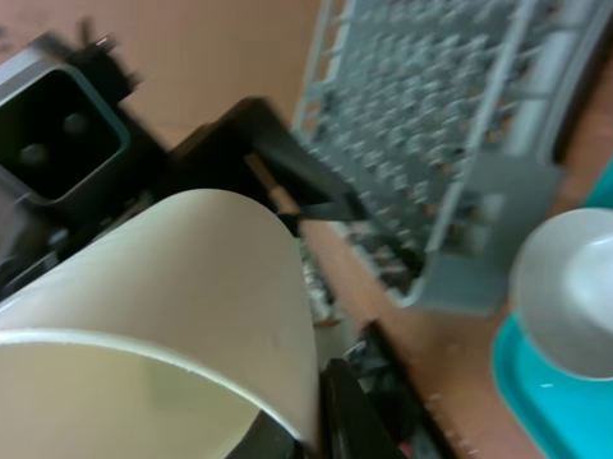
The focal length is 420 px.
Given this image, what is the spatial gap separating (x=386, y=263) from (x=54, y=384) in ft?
1.314

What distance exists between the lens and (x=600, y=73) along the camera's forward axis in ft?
1.113

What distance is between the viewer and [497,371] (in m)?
0.384

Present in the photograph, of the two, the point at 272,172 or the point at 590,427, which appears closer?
the point at 272,172

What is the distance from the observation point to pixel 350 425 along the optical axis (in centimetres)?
6.3

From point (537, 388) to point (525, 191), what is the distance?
175 millimetres

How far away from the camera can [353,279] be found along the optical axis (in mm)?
698

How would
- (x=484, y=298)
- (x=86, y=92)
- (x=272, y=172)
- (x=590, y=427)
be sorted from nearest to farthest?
(x=86, y=92) < (x=272, y=172) < (x=590, y=427) < (x=484, y=298)

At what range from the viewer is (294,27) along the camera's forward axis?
719mm

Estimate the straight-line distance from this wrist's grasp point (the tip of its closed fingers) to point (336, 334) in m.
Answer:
0.652

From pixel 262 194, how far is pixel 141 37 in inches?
23.50

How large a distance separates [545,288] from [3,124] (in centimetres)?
36.8

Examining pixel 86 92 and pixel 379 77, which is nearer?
pixel 86 92

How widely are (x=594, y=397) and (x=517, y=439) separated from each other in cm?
9.1

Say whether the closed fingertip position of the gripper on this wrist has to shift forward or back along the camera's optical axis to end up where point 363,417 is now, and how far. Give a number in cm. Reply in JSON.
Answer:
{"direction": "back", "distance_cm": 3.0}

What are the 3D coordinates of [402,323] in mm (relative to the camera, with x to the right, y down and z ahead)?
(130, 126, 555)

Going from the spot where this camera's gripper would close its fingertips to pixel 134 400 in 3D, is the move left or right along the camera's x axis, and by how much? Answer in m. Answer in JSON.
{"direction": "left", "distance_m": 0.047}

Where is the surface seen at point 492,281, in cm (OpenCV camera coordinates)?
(18.1, 5.0, 39.7)

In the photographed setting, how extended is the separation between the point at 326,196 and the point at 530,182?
0.268 m

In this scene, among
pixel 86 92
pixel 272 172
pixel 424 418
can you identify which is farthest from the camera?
pixel 424 418

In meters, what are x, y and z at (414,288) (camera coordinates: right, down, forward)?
(0.102, 0.056, 0.387)

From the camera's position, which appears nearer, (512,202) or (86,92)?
(86,92)

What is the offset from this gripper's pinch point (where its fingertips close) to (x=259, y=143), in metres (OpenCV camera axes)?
(-0.023, -0.072, 0.088)

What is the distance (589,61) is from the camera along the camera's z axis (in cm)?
32.7

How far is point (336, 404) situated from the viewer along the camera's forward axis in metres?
0.070

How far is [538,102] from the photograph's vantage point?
329 mm

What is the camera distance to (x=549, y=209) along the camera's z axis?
373mm
